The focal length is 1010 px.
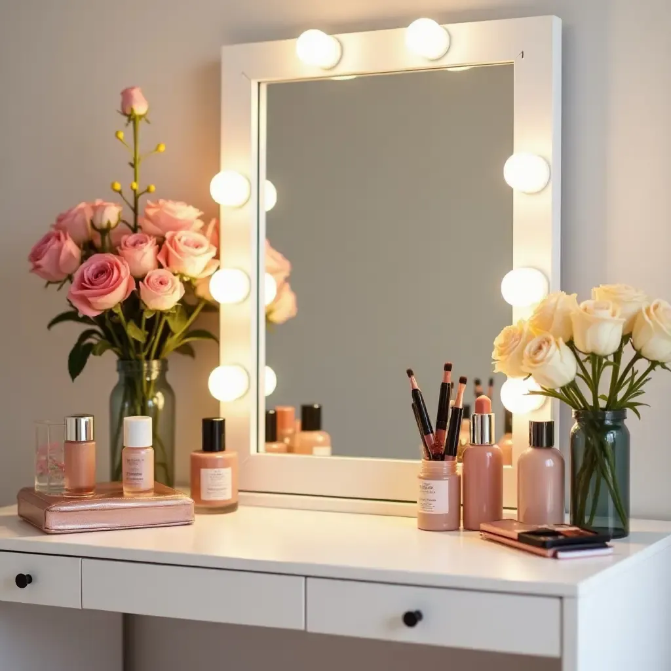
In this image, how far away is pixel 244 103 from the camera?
1.78 meters

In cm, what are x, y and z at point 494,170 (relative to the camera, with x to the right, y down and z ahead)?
(26, -27, 166)

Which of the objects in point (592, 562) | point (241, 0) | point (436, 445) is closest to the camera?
point (592, 562)

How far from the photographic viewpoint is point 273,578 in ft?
4.41

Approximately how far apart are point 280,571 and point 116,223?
718 millimetres

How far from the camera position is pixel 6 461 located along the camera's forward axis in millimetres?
2043

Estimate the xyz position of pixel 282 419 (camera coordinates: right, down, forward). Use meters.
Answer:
(-0.09, 0.15, 1.79)

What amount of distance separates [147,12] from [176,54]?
4.2 inches

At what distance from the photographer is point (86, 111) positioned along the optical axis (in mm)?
1971

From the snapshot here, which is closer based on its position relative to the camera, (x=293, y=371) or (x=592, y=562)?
(x=592, y=562)

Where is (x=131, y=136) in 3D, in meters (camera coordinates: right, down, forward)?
(-0.39, -0.38, 1.93)

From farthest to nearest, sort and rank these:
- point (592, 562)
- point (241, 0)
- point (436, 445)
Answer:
point (241, 0) > point (436, 445) > point (592, 562)

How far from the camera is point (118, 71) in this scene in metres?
1.95

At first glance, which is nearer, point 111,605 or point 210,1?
point 111,605

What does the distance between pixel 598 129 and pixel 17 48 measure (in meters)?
1.16

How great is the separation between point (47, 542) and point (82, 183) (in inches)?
31.1

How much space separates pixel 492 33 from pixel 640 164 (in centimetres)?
32

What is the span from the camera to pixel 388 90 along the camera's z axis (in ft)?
5.63

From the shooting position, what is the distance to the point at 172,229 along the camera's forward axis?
5.74 ft

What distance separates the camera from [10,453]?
2.04 meters

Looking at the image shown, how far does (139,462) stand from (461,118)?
0.77 m

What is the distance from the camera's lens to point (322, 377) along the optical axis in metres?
1.77

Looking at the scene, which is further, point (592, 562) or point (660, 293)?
point (660, 293)
